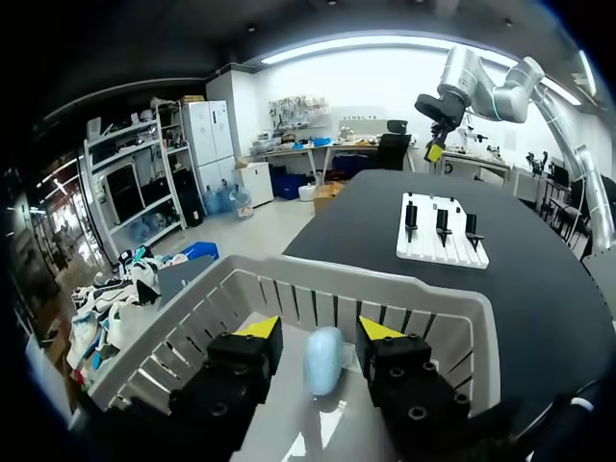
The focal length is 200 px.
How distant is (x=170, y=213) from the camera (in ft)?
7.733

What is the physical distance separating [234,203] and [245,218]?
0.279m

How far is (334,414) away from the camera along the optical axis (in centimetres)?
12.1

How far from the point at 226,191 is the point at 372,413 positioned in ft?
10.079

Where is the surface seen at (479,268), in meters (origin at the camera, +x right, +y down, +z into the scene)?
(0.239, 0.039, 0.239)

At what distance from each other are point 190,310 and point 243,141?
150.22 inches

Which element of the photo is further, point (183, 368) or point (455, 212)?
point (455, 212)

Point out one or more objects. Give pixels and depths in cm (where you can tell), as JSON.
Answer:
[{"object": "basket wall", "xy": [385, 290], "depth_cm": 14.2}, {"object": "case", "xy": [322, 361]}]

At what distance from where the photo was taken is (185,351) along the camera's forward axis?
0.140 m

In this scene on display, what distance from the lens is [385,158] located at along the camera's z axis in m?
2.036

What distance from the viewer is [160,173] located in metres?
2.172

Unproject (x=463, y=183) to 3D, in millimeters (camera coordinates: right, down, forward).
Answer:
(561, -234, 641)

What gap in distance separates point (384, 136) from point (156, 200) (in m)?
3.005

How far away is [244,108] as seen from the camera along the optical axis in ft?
9.830

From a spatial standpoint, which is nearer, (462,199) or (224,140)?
(462,199)

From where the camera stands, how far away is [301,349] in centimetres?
18.0

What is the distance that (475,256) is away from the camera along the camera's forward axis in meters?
0.254

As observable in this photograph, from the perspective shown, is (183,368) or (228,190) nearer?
(183,368)
